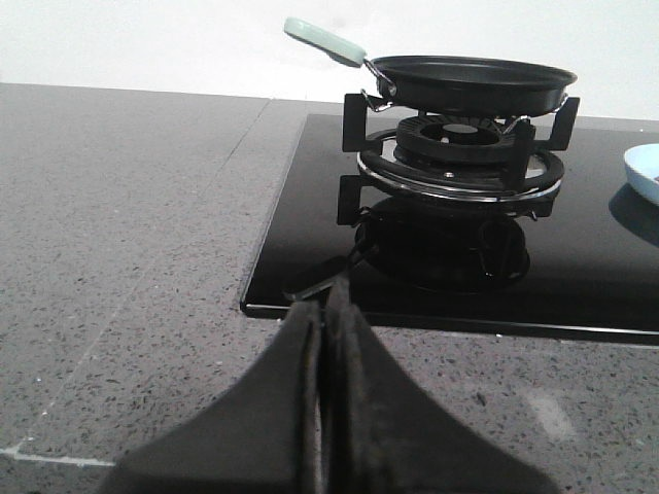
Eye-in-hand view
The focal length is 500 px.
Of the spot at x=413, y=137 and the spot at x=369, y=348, the spot at x=369, y=348 is higher.
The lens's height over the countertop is 15 cm.
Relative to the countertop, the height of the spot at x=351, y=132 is 4 cm.
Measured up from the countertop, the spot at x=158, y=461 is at 10 cm.
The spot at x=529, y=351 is 0 cm above the countertop.
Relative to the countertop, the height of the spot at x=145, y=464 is 10 cm.
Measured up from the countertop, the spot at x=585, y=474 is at 0 cm.
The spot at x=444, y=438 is 10 cm above the countertop.
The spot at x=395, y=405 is 9 cm above the countertop.
